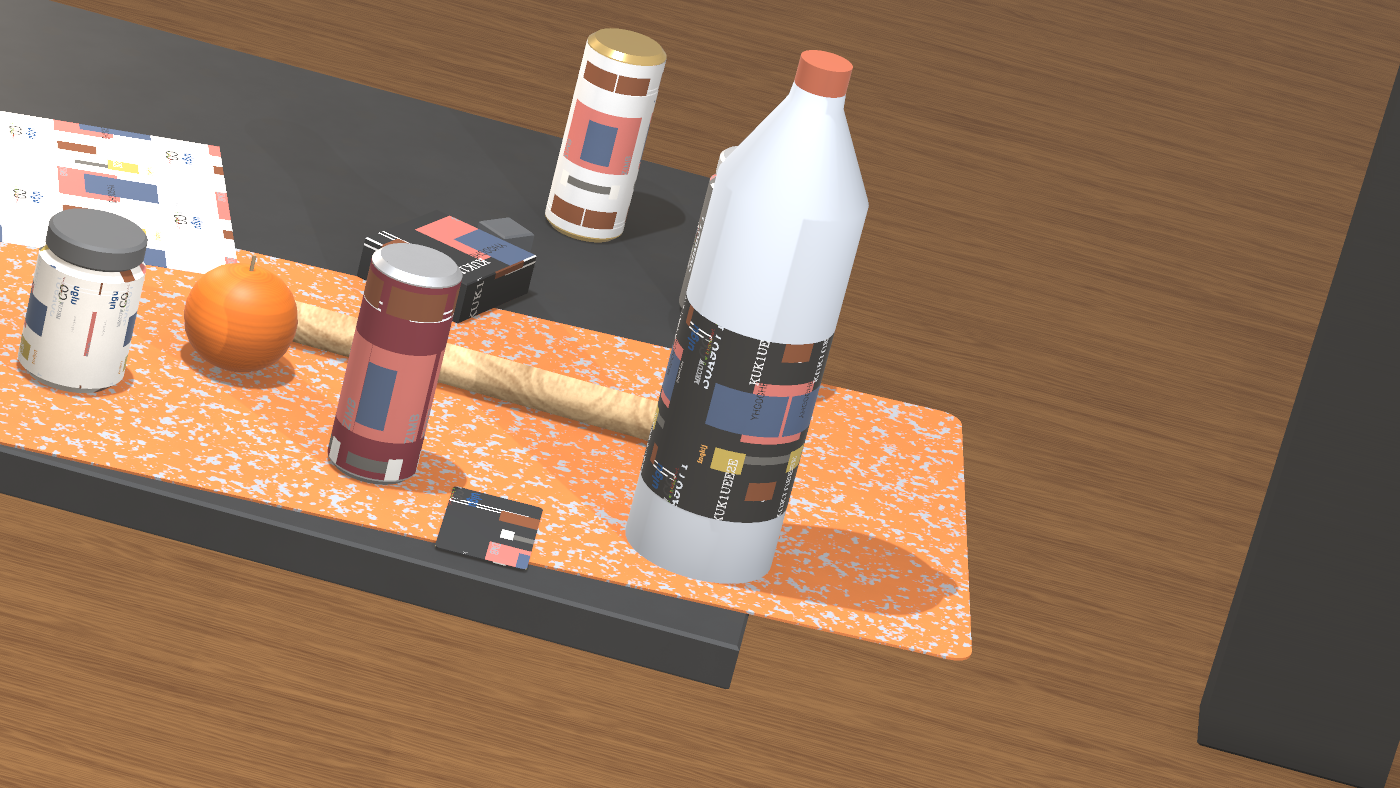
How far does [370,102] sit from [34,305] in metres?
0.585

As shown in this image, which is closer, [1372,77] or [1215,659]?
[1215,659]

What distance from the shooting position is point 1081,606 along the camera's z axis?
208.22 inches

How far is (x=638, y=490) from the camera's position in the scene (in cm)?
304.9

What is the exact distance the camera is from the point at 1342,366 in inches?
192.80

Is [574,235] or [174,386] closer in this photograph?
[174,386]

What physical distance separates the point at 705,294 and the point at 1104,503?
8.514 ft

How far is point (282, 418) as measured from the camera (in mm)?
3097

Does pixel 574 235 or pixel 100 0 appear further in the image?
pixel 100 0

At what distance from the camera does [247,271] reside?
312.2cm

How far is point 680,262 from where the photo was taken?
3464 millimetres

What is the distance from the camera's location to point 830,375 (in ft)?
18.603

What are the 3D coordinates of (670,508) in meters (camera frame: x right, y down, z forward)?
(-0.017, 0.066, 3.023)

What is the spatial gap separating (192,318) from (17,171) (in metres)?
0.274

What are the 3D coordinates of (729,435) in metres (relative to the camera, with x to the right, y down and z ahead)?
(0.017, 0.024, 2.995)

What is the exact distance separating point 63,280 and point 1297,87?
4056 millimetres

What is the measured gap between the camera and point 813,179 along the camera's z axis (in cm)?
294.3
